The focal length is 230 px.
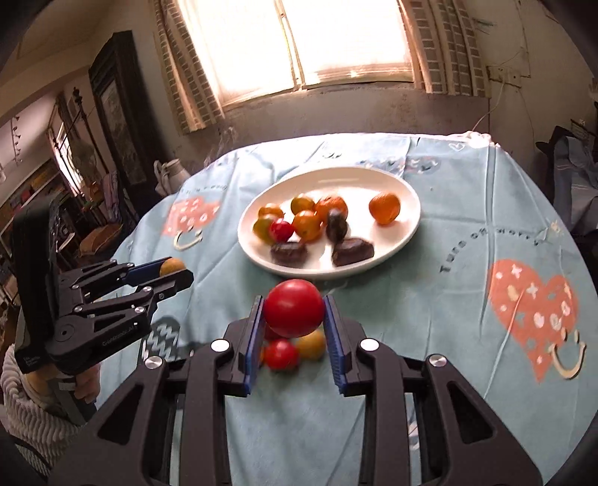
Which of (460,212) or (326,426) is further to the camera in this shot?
(460,212)

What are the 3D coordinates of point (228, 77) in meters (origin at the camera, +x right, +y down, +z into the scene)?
(-0.397, -0.983, 1.045)

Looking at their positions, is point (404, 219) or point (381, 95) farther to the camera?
point (381, 95)

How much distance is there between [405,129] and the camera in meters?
0.896

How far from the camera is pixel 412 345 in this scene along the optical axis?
169 millimetres

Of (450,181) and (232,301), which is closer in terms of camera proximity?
(232,301)

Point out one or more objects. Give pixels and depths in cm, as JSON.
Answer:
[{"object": "red fruit", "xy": [293, 308], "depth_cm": 10.2}]

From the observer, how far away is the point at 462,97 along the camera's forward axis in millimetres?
654

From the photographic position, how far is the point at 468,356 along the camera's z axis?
0.453 ft

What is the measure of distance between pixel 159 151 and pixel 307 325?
1.783 metres

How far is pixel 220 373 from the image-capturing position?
0.062m

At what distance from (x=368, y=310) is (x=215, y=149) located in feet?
4.157

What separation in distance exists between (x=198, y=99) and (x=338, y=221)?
1.208 meters

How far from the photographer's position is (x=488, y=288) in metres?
0.171

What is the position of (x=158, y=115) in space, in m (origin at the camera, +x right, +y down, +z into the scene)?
(-0.993, -0.930, 1.245)

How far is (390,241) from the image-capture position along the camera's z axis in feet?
0.861

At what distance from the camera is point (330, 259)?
10.58 inches

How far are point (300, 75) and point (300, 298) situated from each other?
1.103 metres
